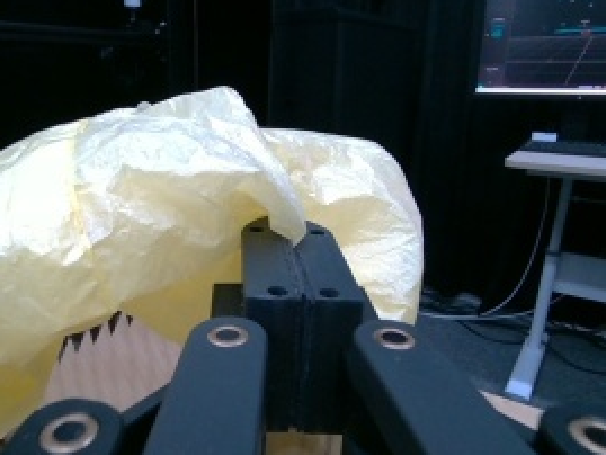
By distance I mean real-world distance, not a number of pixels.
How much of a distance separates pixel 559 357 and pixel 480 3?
129.7cm

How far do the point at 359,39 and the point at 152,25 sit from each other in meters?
0.641

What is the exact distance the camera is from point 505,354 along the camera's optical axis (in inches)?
71.50

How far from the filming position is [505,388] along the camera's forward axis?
1.587m

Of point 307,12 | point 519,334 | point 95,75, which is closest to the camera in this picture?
point 95,75

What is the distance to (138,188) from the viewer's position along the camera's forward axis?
0.106 m

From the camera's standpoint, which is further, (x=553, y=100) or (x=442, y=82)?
(x=442, y=82)

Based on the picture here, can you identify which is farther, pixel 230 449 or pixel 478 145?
pixel 478 145

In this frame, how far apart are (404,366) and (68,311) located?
0.071m

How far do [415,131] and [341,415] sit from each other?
2.116m

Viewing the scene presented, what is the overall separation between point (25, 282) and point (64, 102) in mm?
1272

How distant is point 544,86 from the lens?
1.636m

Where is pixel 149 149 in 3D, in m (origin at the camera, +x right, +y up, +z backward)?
(-0.038, 0.019, -0.116)

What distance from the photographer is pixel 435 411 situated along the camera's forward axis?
0.060 meters

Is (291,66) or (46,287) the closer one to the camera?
(46,287)

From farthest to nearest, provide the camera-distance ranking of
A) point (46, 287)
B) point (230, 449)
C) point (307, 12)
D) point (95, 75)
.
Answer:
point (307, 12)
point (95, 75)
point (46, 287)
point (230, 449)

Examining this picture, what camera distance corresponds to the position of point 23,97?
3.580 feet

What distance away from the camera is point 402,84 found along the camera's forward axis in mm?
1907

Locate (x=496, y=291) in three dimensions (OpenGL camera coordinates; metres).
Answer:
(0.752, -0.252, -2.035)

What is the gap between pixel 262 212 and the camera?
0.123 metres

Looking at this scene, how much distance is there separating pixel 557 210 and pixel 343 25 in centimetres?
90.1

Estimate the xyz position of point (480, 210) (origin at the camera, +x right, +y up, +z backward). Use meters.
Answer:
(0.700, 0.068, -2.055)

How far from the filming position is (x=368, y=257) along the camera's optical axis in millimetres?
151
